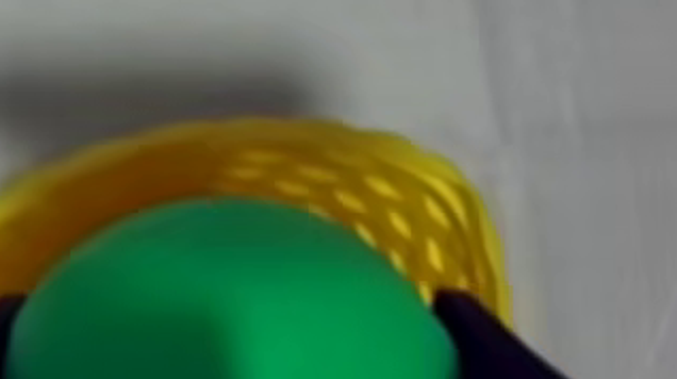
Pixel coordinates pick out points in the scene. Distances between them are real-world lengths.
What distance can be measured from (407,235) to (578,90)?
177mm

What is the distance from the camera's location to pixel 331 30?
0.363 metres

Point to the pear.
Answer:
[228, 377]

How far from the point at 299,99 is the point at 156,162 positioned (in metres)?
0.136

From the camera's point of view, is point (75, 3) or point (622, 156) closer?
point (75, 3)

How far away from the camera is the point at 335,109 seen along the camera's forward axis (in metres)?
0.359

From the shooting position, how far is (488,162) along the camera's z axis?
378 mm

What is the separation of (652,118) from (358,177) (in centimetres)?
22.9

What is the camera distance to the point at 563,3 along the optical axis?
1.320 feet

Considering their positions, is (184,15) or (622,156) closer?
(184,15)

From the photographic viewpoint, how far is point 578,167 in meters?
0.392

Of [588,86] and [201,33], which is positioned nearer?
[201,33]

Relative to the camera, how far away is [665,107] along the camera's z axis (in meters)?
0.414

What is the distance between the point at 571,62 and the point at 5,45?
0.873 ft

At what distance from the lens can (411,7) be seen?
0.377 metres

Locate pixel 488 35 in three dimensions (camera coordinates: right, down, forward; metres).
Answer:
(0.072, -0.073, 0.387)

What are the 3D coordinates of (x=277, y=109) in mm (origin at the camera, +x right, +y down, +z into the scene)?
(-26, -34, 351)

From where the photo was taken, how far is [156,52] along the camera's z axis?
33.9 centimetres
